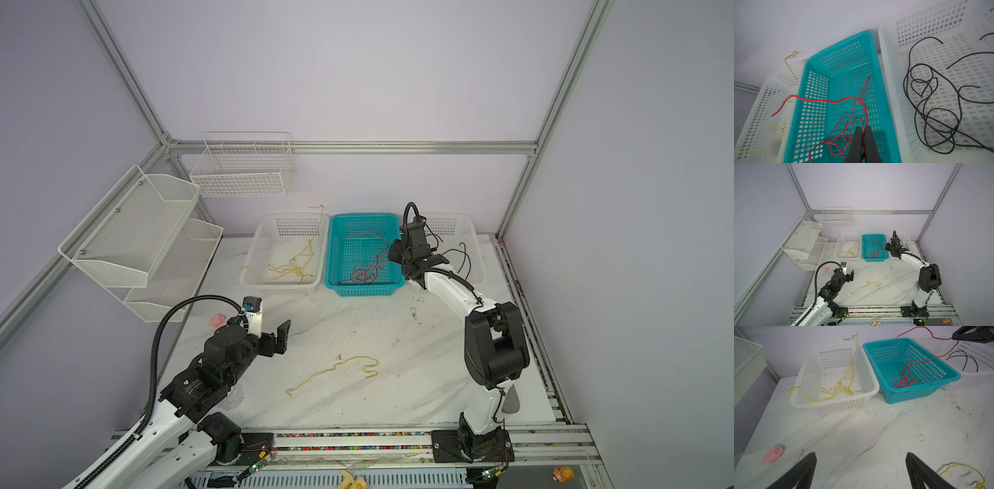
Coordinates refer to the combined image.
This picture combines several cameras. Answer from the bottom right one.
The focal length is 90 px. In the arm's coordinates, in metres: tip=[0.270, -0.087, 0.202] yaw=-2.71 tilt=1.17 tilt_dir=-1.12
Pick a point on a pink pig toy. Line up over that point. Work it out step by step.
Pink pig toy: pixel (774, 455)
Going straight down, the gripper lands at: (863, 477)
Offset right in the picture ≈ -0.246 m
Offset up in the picture ≈ 0.048 m
Picture right, in the arm's axes = (cos(yaw), sin(yaw)) = (cos(-2.71), sin(-2.71)) = (-0.908, -0.418)
Picture up, in the arm's axes = (-sin(yaw), cos(yaw)) = (0.418, -0.908)
Move = offset right · picture right + offset up · picture up = -0.246 · (-0.908, -0.418) + 0.048 · (0.418, -0.908) = (0.243, 0.059) m
Target = tip + move = (0.270, -0.087) + (0.243, 0.059) = (0.513, -0.028) m
Length of the move = √(0.243² + 0.059²) = 0.250 m
Lined up to begin with (within 0.02 m)? 0.250 ≥ 0.02, so no
